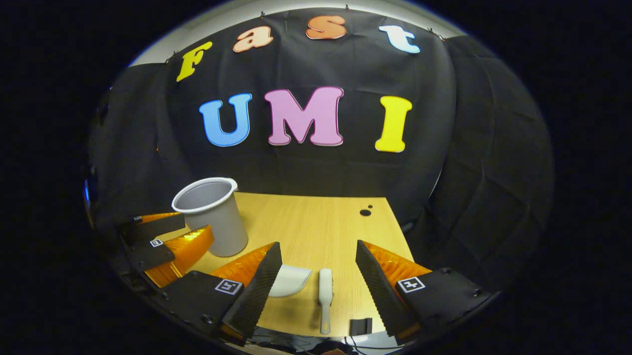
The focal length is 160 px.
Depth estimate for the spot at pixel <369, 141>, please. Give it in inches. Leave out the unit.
25.7
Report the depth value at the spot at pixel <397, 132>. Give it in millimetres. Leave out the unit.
616
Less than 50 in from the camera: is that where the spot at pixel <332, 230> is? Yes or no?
Yes.
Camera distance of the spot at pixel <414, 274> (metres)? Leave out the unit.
0.073
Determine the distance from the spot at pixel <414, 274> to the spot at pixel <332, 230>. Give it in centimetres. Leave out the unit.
56.4
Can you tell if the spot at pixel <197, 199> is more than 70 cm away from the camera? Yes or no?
No.
